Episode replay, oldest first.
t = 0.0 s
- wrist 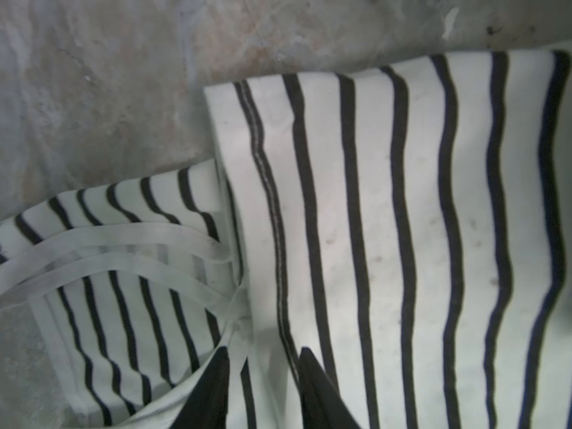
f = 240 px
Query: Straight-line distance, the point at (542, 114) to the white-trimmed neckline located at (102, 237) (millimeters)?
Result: 204 mm
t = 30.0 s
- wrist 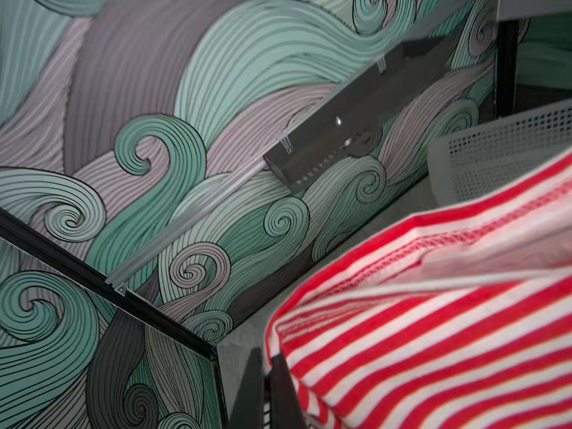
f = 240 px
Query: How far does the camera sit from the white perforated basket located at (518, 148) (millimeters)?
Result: 712 mm
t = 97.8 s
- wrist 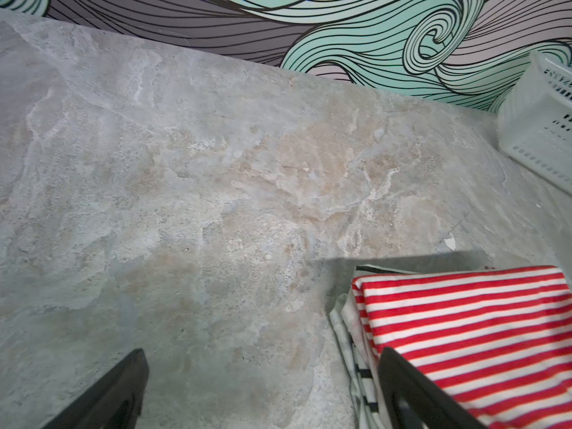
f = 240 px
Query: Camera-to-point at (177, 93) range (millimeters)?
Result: 292 mm
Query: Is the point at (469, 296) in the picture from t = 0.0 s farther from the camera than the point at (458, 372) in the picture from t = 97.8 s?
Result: no
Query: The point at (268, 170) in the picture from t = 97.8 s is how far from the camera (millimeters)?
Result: 271 mm
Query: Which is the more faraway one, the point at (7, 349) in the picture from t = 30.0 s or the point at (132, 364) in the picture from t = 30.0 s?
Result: the point at (132, 364) in the picture from t = 30.0 s
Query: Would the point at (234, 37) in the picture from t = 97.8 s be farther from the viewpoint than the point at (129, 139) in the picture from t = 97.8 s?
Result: yes
